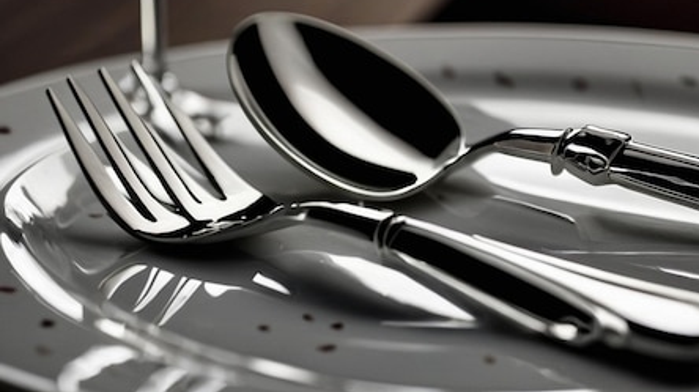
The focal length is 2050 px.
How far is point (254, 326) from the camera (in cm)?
46.8
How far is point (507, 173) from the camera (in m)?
0.560
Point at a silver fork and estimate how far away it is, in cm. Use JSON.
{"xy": [397, 236], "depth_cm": 48.5}
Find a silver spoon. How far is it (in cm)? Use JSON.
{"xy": [424, 139], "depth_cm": 56.8}
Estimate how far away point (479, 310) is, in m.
0.472
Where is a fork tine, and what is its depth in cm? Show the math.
Position in the image: (101, 178)
Opposite edges: (49, 88), (155, 230)
Span in pixels = √((155 − 49)² + (230 − 88)²) = 177 px
True span ≈ 4.5 cm
Depth = focal length × true span / span in pixels = 2050 × 4.5 / 177 = 52.1 cm
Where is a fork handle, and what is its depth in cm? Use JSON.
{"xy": [551, 290], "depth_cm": 45.6}
